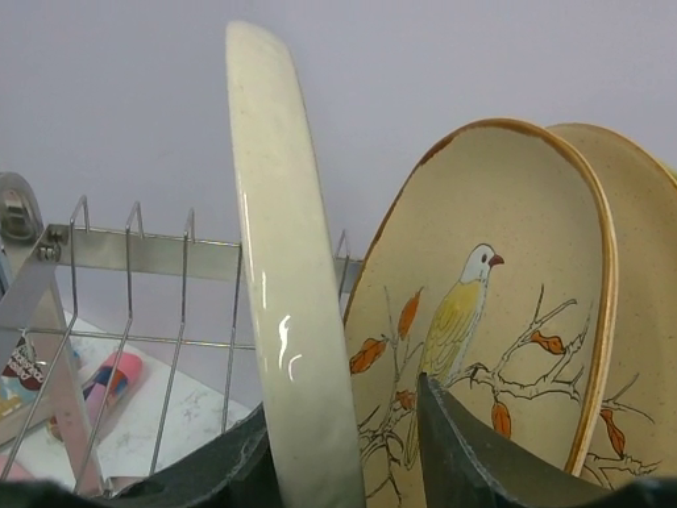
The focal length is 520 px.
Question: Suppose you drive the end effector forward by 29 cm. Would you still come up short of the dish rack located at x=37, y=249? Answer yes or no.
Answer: no

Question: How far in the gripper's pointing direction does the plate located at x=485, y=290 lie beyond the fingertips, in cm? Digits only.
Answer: 5.2

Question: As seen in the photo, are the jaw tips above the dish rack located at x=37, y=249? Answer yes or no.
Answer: no

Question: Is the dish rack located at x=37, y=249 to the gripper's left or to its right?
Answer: left

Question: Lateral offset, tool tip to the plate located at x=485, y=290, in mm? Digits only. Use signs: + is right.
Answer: +46

